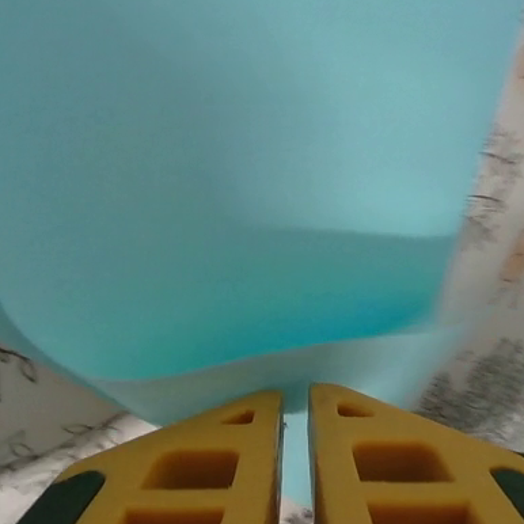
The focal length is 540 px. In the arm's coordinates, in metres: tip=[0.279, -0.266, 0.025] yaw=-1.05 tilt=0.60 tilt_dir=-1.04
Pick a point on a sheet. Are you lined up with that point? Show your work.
Sheet: pixel (236, 132)
Spot straight below the gripper: (256, 370)
Offset right in the picture ~ 0.000 m
Offset up in the picture ~ 0.048 m
Picture right, in the arm's axes = (cos(yaw), sin(yaw)) = (cos(-1.05), sin(-1.05)) = (0.498, -0.867)
Picture up, in the arm's axes = (-sin(yaw), cos(yaw)) = (0.867, 0.498)
Move = offset right * picture right + offset up * picture up = 0.000 * (0.498, -0.867) + 0.048 * (0.867, 0.498) = (0.042, 0.024) m
New position = tip + move = (0.279, -0.266) + (0.042, 0.024) = (0.321, -0.242) m
Distance to move = sqrt(0.042**2 + 0.024**2) = 0.048 m
Lined up (within 0.02 m)? 0.048 >= 0.02, so no
